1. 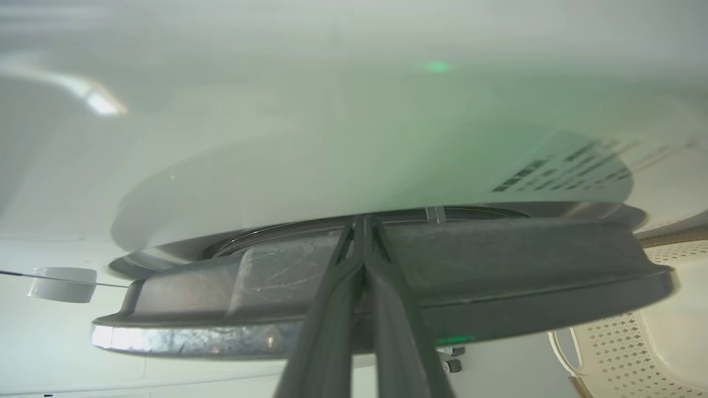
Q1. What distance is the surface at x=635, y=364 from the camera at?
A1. 0.351 metres

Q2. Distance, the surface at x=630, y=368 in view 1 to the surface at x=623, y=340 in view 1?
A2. 0.037 metres

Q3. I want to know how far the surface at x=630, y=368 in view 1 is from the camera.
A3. 0.350 metres

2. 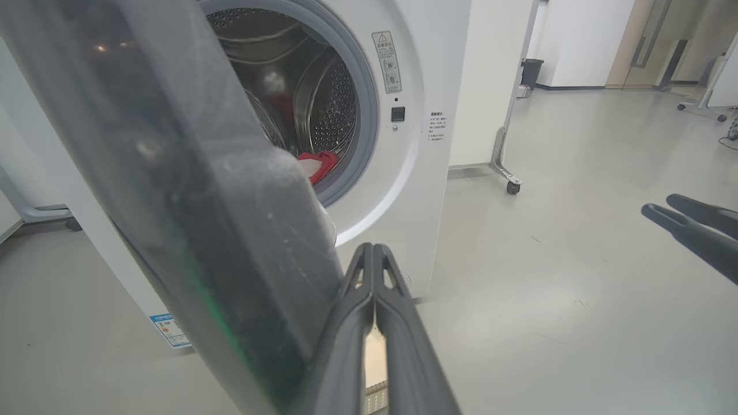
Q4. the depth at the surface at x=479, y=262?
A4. 0.917 metres

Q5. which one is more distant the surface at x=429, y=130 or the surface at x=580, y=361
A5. The surface at x=580, y=361

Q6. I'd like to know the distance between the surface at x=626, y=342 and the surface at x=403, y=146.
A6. 0.848 metres

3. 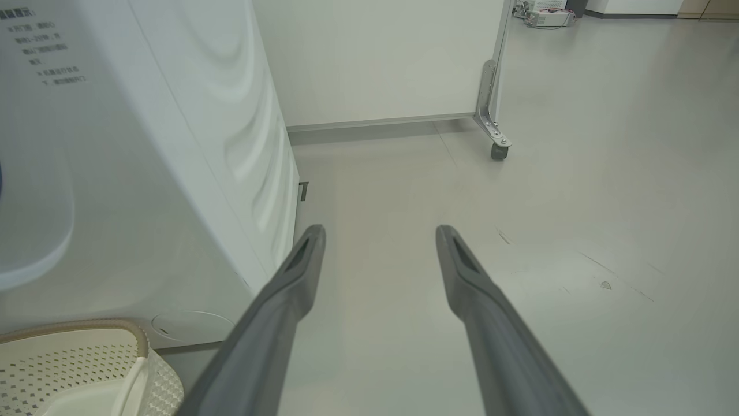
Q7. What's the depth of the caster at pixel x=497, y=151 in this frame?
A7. 0.807 metres

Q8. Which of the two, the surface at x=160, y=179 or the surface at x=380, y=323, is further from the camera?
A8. The surface at x=380, y=323

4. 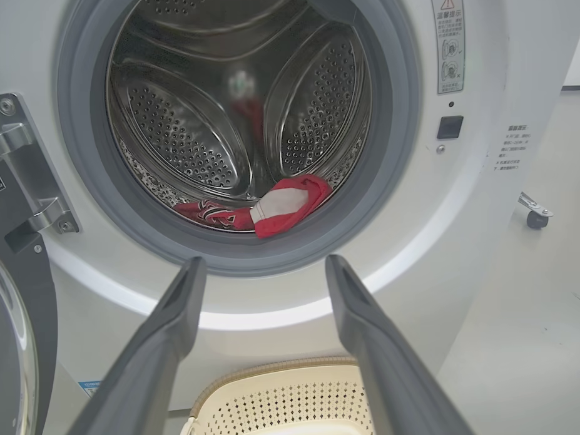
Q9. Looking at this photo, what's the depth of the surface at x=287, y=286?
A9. 0.378 metres

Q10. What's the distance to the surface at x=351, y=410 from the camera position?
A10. 0.440 metres

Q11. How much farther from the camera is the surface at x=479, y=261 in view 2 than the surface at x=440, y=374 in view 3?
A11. 0.492 metres

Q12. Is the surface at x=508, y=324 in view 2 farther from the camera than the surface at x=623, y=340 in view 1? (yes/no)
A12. Yes

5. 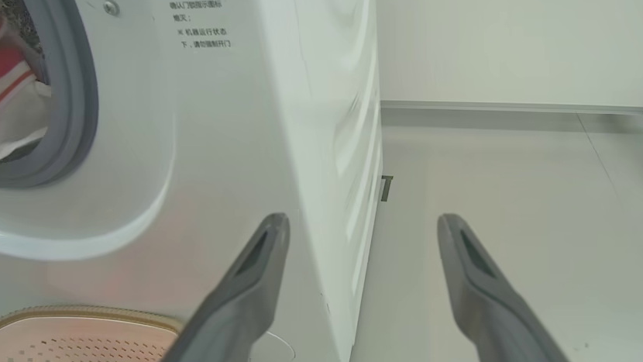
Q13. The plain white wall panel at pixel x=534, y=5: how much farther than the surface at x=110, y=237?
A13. 0.350 metres

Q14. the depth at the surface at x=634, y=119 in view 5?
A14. 0.876 metres

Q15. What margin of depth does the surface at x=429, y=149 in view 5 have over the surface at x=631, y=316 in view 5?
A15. 0.417 metres

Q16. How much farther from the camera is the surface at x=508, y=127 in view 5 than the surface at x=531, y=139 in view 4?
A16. 0.628 metres

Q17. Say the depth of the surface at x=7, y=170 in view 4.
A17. 0.223 metres

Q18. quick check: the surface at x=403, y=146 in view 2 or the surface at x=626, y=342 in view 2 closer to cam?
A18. The surface at x=403, y=146 in view 2

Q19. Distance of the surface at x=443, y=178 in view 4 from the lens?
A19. 0.322 metres

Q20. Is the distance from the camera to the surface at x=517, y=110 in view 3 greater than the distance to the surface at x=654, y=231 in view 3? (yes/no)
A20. Yes

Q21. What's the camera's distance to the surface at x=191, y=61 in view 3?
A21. 0.282 metres

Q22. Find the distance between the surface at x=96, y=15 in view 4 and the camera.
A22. 0.217 metres

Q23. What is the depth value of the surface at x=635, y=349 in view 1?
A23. 0.357 metres

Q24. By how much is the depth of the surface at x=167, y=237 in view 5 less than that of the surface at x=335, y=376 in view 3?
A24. 0.100 metres

